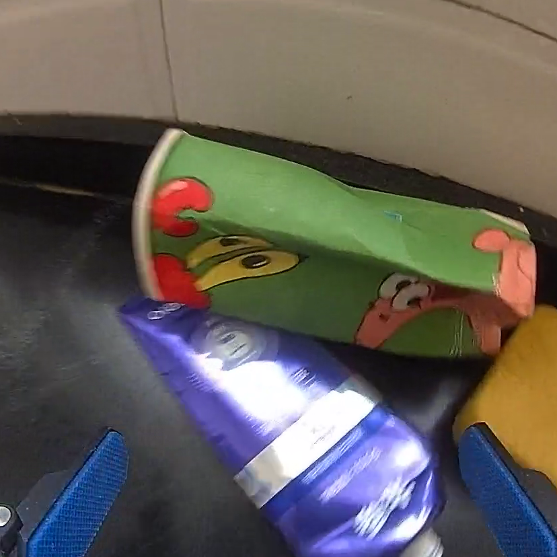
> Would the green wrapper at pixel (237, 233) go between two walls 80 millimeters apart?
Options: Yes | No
Yes
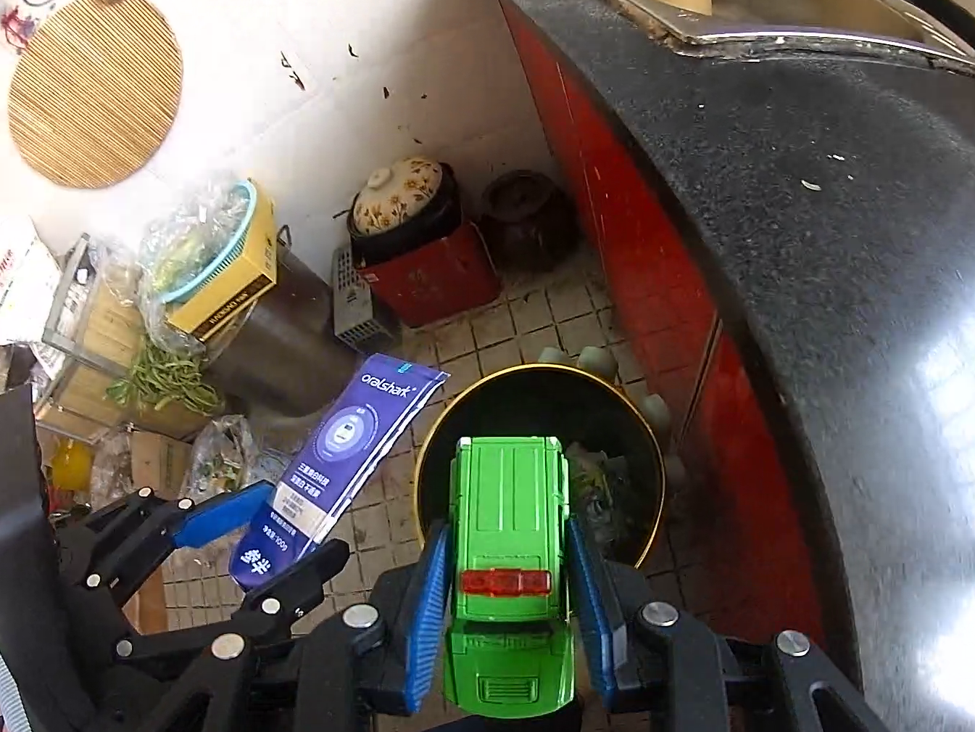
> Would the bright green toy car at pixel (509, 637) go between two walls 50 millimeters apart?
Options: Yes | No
Yes
